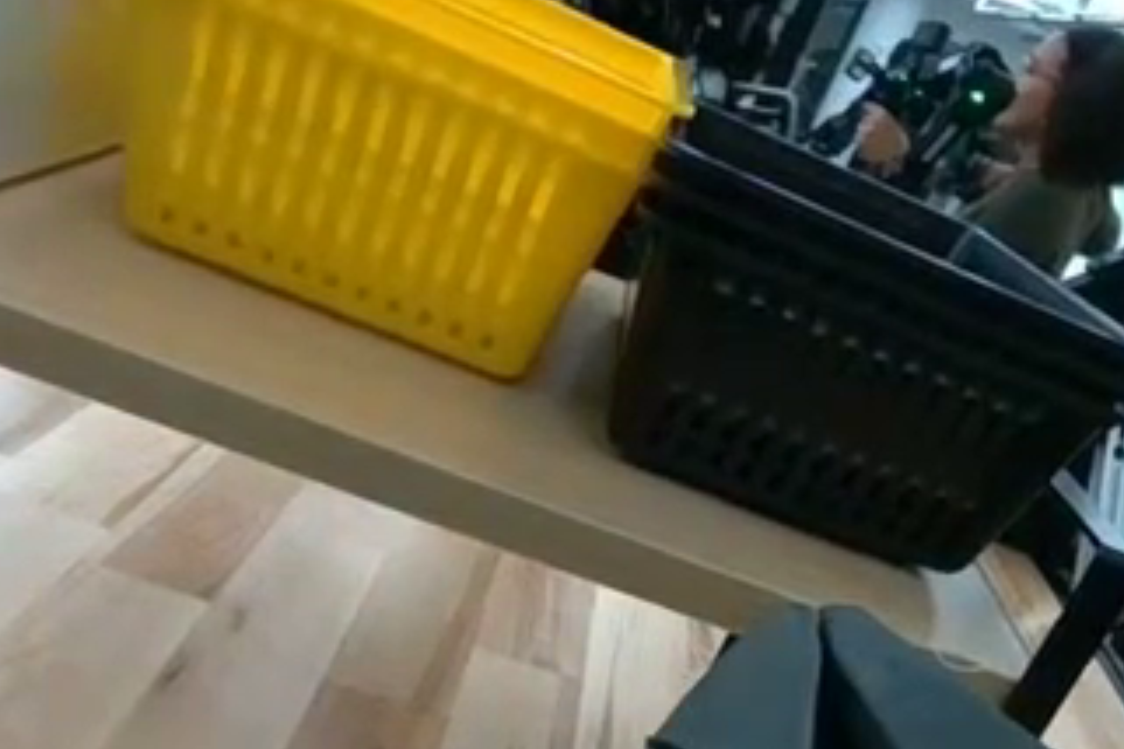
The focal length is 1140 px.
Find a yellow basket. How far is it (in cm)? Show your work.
Location: (397, 124)
Edges: (134, 27), (613, 216)
Apparent span = sqrt((613 - 134)**2 + (216 - 27)**2) = 515 px
True span ~ 10.3 cm
Distance = focal length * true span / apparent span = 1140 * 10.3 / 515 = 22.8 cm
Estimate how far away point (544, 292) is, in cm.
25.4
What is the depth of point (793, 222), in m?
0.229
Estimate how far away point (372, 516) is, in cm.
49.1
